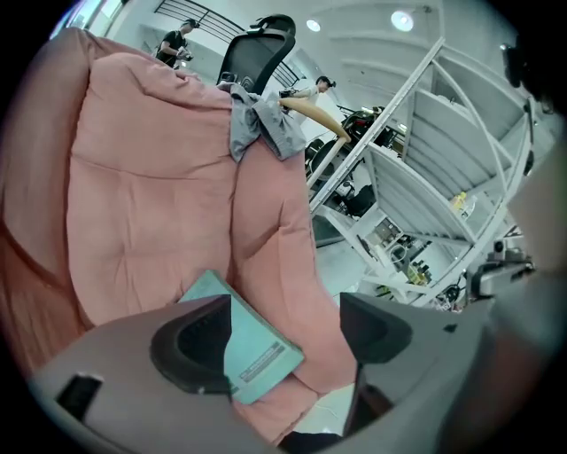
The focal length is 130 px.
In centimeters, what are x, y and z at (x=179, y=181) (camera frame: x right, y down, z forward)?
(-21.5, -9.7, 22.1)

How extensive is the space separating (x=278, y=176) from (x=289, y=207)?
0.252 feet

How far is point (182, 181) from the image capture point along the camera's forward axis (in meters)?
0.227

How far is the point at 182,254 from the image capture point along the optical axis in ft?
0.795

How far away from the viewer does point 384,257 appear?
2.039 feet

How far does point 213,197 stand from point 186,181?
0.066 m

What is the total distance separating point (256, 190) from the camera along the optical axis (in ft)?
1.002

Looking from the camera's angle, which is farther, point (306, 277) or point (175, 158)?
point (306, 277)

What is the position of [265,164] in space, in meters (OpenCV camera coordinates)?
(-0.048, -0.155, 0.301)

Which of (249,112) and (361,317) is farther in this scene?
(249,112)

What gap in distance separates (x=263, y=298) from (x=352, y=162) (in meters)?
0.583

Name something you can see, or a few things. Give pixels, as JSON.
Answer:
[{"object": "teal book", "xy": [258, 357]}, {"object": "pink seat", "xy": [151, 205]}]

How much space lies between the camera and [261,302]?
28.2 centimetres

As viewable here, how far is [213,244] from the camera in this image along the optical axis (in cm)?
28.2

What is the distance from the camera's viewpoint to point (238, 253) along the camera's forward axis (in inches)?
12.98

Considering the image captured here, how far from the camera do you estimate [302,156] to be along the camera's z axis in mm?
333

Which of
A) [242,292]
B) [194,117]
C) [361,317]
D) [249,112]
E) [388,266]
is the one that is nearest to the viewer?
[361,317]

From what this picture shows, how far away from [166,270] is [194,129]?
0.943 ft
